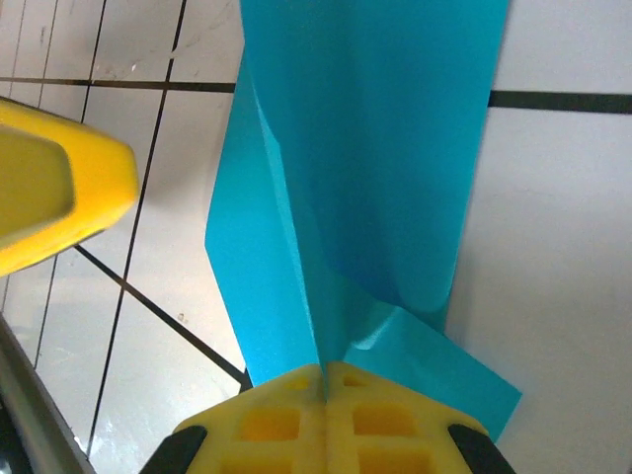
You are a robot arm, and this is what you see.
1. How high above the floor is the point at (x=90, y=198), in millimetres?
51 mm
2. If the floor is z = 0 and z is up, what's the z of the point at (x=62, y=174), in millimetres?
66 mm
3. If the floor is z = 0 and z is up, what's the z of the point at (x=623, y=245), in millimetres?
0 mm
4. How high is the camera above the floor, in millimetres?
93 mm
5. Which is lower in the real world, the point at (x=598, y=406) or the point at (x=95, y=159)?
the point at (x=598, y=406)
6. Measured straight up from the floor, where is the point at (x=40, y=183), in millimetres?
69 mm
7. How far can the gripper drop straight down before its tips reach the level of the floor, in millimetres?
17 mm
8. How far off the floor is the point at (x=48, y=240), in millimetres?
56 mm
